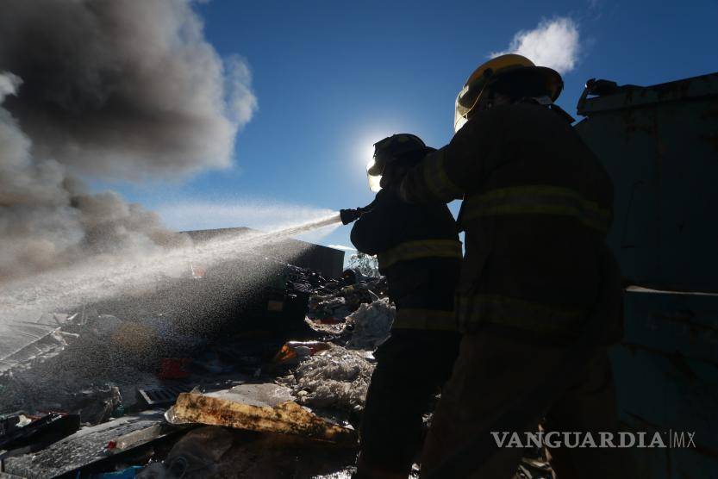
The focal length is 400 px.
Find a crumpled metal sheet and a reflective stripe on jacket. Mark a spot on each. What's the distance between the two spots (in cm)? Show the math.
Crumpled metal sheet: at (257, 413), depth ≈ 226.6 cm
Reflective stripe on jacket: at (538, 205), depth ≈ 118.7 cm
Difference across the image ≈ 154.4 cm
Depth difference = 226.6 - 118.7 = 107.9 cm
Straight-line distance = √(difference across the image² + depth difference²) = √(154.4² + 107.9²) = 188.4 cm
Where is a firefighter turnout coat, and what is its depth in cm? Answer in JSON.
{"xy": [524, 221], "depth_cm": 119.5}
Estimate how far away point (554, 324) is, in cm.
113.8
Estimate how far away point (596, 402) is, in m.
1.235
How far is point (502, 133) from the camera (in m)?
1.284
